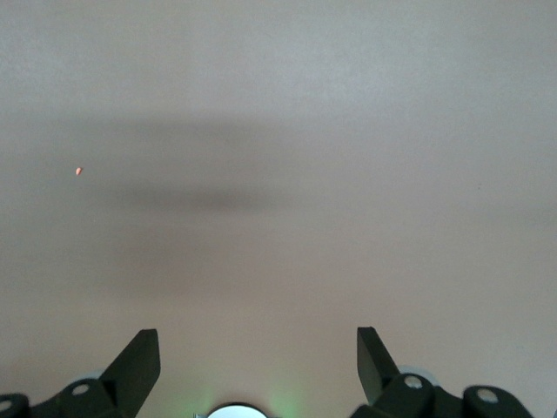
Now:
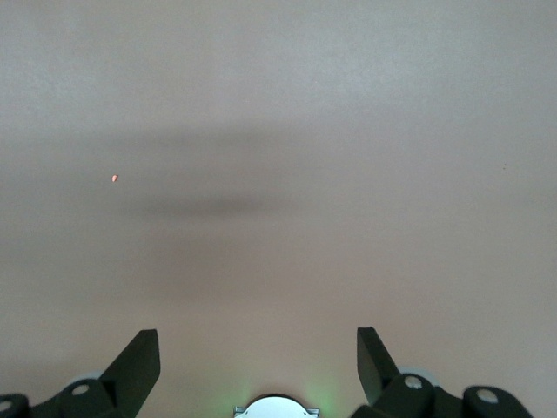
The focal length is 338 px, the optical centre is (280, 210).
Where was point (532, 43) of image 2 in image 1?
[513, 67]
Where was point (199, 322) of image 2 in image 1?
[163, 326]
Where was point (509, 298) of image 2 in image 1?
[475, 315]
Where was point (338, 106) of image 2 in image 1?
[320, 113]
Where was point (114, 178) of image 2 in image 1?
[78, 170]
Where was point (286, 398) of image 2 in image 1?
[249, 407]
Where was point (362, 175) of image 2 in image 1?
[340, 185]
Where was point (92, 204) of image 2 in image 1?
[52, 196]
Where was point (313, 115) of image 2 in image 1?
[294, 120]
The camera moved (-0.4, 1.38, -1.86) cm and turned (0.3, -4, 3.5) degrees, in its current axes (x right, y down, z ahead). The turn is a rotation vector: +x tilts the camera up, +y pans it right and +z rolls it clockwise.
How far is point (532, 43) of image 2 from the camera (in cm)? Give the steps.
Same point in image 1: (513, 67)
Lens distortion: small
With the camera's turn undone = (513, 67) rotated by (-0.3, 4, -3.5) degrees = (539, 46)
Parallax in x = 539 − 532 = 7 px, too small to triangulate
Estimated depth ≈ 48.9 cm
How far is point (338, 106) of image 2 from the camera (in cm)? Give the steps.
Same point in image 1: (320, 113)
Lens distortion: small
With the camera's turn undone = (320, 113) rotated by (-0.3, 4, -3.5) degrees = (338, 111)
Parallax in y = 111 − 106 = 5 px, too small to triangulate
Estimated depth ≈ 52.9 cm
